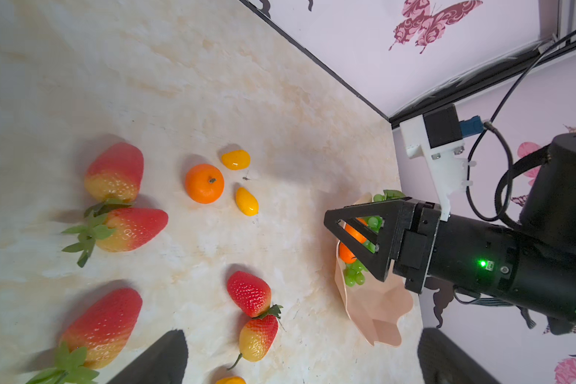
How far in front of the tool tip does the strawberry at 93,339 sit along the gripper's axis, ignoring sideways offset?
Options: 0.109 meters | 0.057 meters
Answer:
0.057 meters
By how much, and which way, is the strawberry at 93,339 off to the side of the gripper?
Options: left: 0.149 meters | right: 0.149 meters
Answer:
left: 0.149 meters
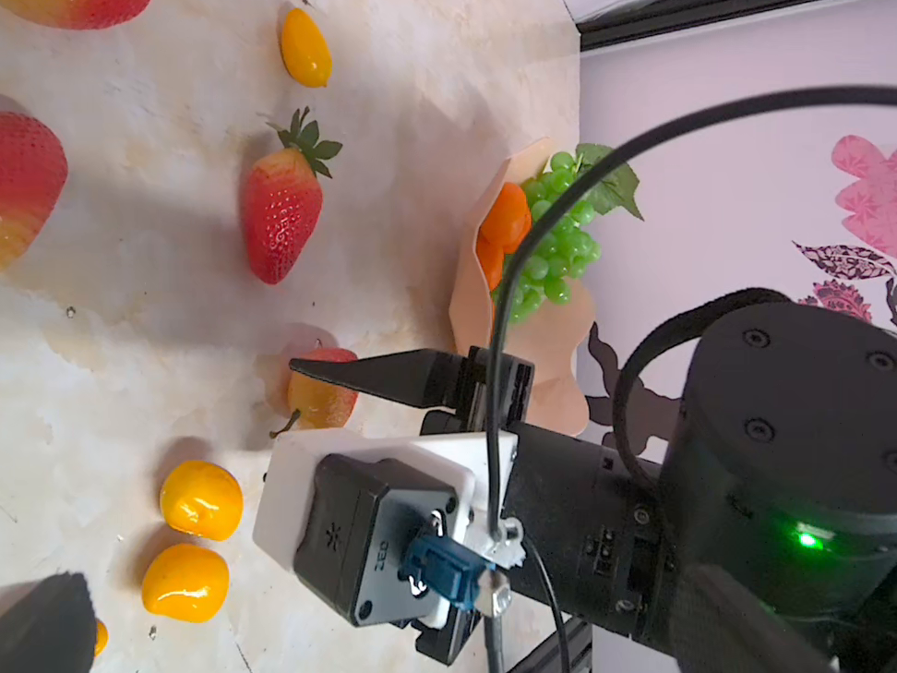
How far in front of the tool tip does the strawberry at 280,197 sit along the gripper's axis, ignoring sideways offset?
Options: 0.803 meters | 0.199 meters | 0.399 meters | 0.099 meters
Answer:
0.199 meters
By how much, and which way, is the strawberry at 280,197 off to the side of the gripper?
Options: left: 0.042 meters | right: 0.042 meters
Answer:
left: 0.042 meters
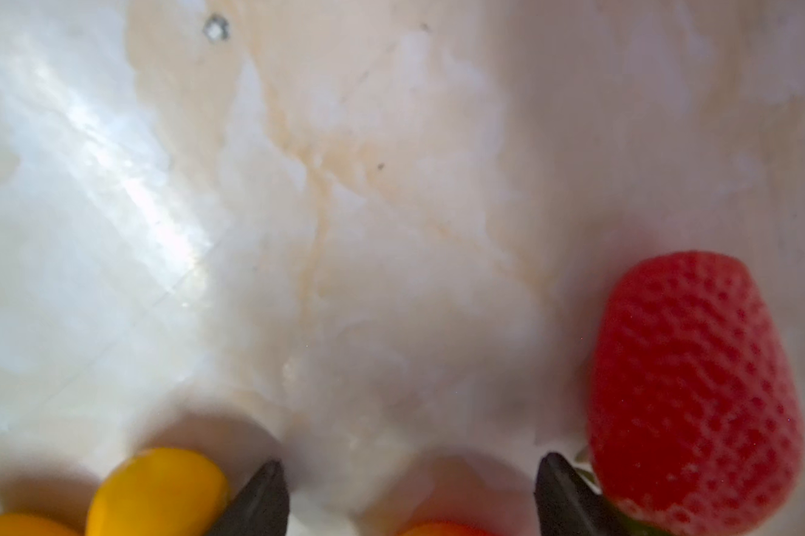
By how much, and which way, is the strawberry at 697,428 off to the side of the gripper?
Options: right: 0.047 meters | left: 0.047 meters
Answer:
right: 0.047 meters
